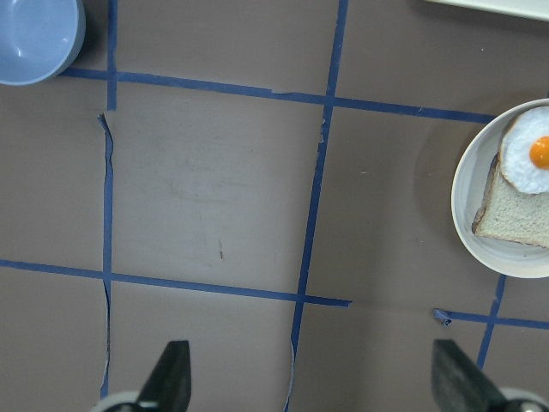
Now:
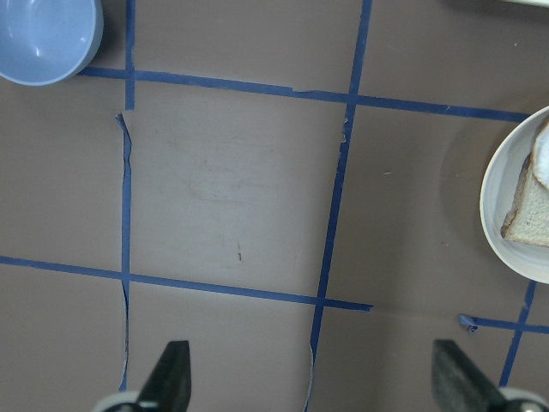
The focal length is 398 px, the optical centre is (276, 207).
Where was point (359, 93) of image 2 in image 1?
[336, 95]
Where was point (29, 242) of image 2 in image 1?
[9, 242]
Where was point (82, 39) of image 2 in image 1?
[64, 39]
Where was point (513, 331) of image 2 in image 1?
[485, 324]
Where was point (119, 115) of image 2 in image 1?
[101, 115]
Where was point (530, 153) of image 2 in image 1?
[497, 152]
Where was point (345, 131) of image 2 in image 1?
[323, 132]
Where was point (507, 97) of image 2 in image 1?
[475, 99]
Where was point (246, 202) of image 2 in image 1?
[227, 201]
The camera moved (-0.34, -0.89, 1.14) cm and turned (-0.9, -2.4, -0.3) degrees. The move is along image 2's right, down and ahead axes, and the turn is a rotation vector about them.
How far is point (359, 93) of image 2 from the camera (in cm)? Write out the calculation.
Same point in image 1: (336, 95)
Lens distortion: small
Without the rotation = (336, 95) rotated by (0.9, 2.4, 0.3) degrees = (354, 88)
Parallax in x = 354 - 359 = -5 px, too small to triangulate
Estimated depth: about 41.7 cm
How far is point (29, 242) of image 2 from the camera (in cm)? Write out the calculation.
Same point in image 1: (9, 242)
Lens distortion: small
Without the rotation = (9, 242) rotated by (0.9, 2.4, 0.3) degrees = (33, 234)
Parallax in y = 234 - 242 = -8 px, too small to triangulate
Estimated depth: about 47.9 cm
